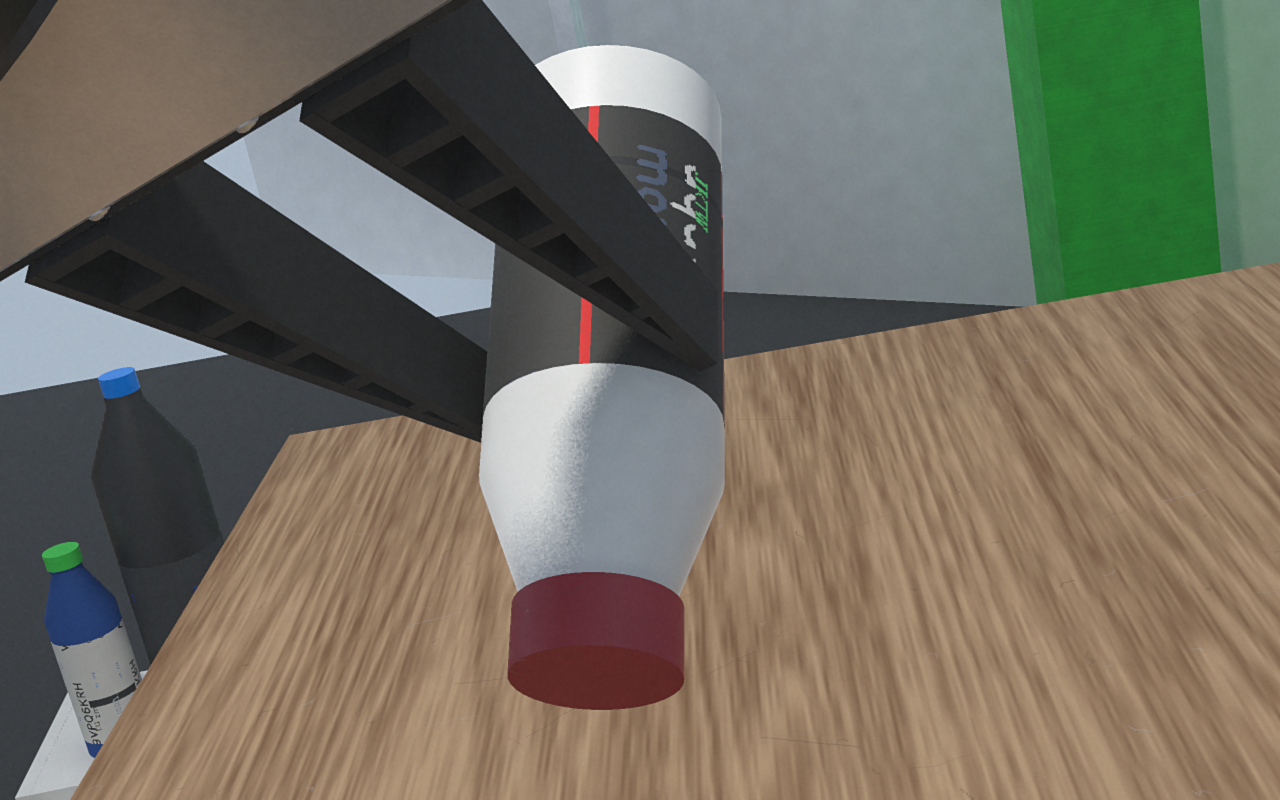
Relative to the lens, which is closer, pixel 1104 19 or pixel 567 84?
pixel 567 84

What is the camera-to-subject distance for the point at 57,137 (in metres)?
0.240

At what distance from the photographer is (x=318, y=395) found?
410.3cm

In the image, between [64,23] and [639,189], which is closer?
[64,23]

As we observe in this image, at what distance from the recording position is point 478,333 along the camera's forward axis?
434.1cm

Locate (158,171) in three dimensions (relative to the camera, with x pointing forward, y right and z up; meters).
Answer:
(0.247, -0.069, 0.033)

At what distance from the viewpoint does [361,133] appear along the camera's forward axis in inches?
9.75

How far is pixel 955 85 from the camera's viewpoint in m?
3.628

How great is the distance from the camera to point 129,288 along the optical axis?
285 mm

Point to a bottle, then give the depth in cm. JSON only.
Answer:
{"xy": [607, 413], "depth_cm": 29.3}

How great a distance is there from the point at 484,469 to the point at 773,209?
3812 mm

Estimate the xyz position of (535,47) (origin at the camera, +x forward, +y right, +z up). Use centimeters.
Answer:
(438.0, -26.5, 89.5)

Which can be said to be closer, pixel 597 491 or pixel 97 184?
pixel 97 184

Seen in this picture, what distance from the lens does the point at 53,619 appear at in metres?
1.419

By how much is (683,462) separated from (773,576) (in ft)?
1.563

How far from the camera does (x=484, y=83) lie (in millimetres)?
249

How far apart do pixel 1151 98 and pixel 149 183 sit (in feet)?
9.148

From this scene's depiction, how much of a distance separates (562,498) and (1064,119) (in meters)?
2.717
